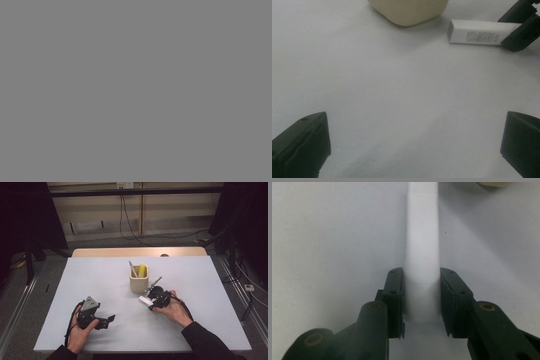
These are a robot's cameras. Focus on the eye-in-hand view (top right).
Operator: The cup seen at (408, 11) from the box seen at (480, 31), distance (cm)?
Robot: 8.0
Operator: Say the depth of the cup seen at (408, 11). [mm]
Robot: 203
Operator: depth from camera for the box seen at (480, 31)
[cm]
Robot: 20.7
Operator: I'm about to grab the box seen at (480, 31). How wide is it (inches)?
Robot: 0.9
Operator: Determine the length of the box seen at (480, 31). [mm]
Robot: 65
